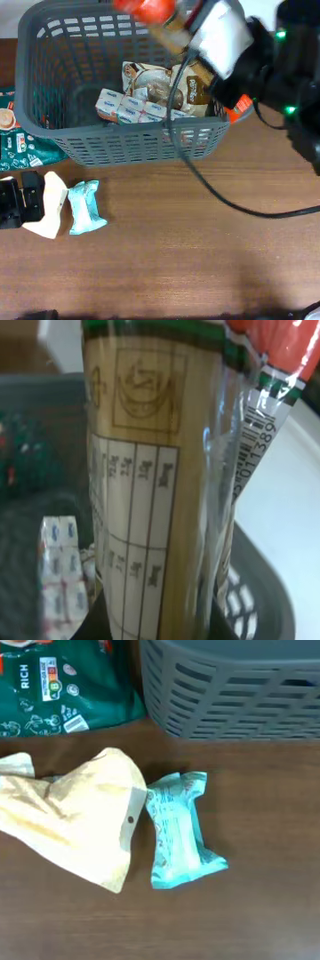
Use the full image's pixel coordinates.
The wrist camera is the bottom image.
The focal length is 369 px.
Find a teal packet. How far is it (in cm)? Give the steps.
Position in the image: (179, 829)
Edge pixels: (166, 776), (191, 881)
Apparent span = √((191 - 166)² + (881 - 776)²) = 108 px
Physical span ≈ 11.5 cm
Distance from the camera = focal length · physical span / apparent span = 369 · 11.5 / 108 = 39.3 cm
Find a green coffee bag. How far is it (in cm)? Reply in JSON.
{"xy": [21, 648], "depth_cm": 36.4}
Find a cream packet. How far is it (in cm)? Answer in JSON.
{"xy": [66, 819], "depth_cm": 38.2}
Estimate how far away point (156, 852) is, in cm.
38.9
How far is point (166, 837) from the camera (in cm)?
37.9
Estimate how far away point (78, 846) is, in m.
0.39
